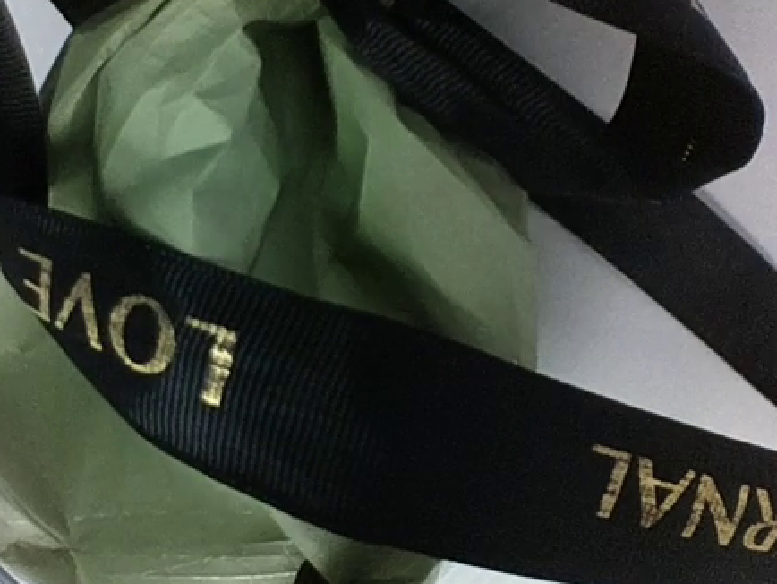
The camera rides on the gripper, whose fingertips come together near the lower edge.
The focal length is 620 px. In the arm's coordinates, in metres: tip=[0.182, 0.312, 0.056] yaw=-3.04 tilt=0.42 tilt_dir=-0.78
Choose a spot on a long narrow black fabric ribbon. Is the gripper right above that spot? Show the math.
Long narrow black fabric ribbon: pixel (369, 412)
Going straight down, the gripper lands at: (413, 439)
Gap right in the picture ≈ 0.008 m, ignoring height (the point only appears left of the landing spot because of the viewpoint)
Gap up in the picture ≈ 0.042 m
Picture right, in the arm's axes = (cos(yaw), sin(yaw)) = (cos(-3.04), sin(-3.04)) = (-0.995, -0.101)
Picture up, in the arm's axes = (-sin(yaw), cos(yaw)) = (0.101, -0.995)
Move = gap right × picture right + gap up × picture up = 0.008 × (-0.995, -0.101) + 0.042 × (0.101, -0.995) = (-0.004, -0.043) m
Target = tip + move = (0.182, 0.312) + (-0.004, -0.043) = (0.178, 0.269) m
Length of the move = √((-0.004)² + (-0.043)²) = 0.043 m
Lined up (within 0.02 m)? 0.043 ≥ 0.02, so no
